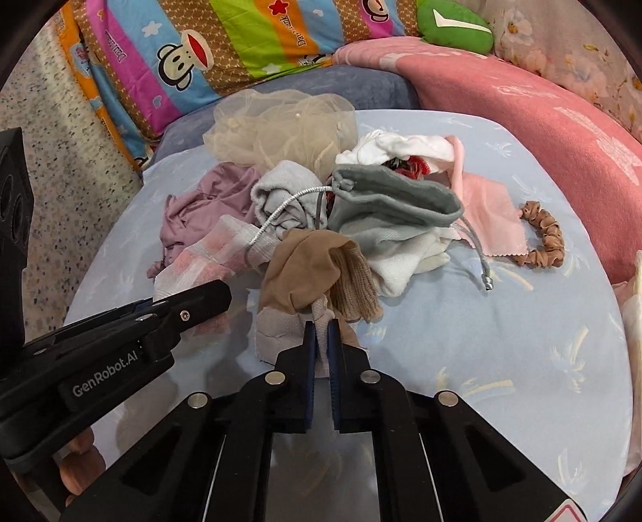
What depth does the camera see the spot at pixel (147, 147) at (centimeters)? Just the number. 67.5
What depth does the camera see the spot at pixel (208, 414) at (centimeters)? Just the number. 6.0
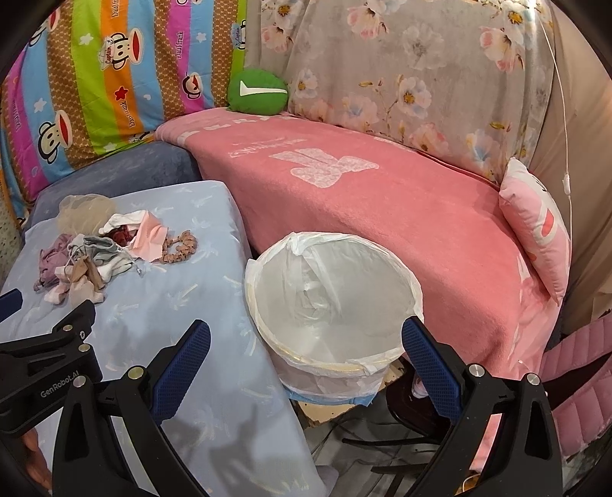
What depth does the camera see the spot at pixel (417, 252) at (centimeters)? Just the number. 36.5
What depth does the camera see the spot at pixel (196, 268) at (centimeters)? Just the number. 32.8
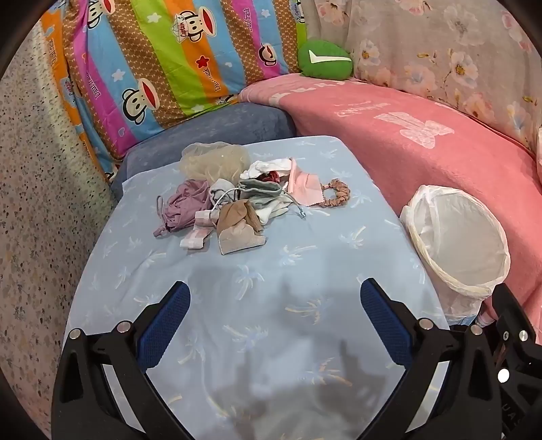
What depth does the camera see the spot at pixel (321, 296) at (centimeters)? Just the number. 24.8
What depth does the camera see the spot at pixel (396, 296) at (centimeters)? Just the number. 22.6
